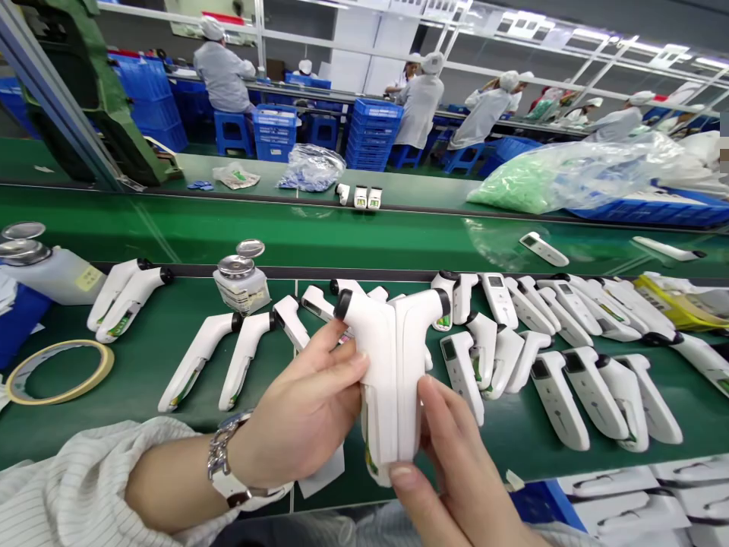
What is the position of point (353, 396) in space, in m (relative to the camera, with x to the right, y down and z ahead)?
(-0.008, 0.113, 0.165)

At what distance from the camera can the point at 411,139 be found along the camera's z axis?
8.611 ft

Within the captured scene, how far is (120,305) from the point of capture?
27.4 centimetres

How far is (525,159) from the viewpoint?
0.831 m

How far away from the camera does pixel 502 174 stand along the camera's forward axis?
2.745 feet

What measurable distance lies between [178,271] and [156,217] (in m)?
0.505

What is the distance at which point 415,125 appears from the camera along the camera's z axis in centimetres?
251.6

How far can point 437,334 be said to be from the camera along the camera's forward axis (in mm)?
401

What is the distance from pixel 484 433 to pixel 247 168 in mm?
984

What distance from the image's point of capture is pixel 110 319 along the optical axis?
0.258m

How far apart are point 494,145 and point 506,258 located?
3700 mm

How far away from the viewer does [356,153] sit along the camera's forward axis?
2.404 m

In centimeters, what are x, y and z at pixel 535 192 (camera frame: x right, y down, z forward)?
(52.0, -33.1, 82.3)

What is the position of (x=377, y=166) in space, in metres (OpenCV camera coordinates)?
(0.132, -1.543, 2.645)

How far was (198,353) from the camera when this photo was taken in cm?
25.5
